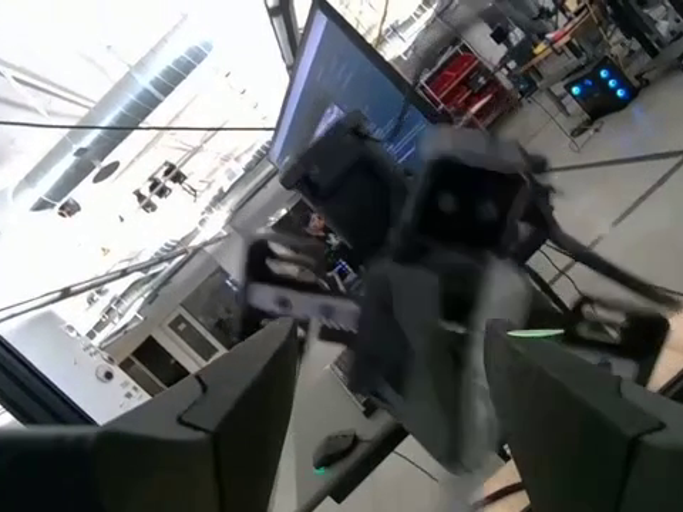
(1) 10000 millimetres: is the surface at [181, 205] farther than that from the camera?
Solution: no
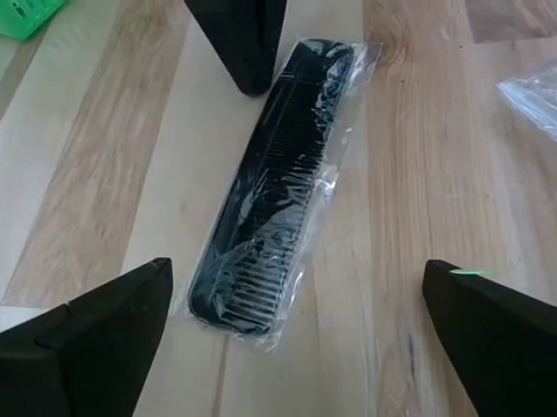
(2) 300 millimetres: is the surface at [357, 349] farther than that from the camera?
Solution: no
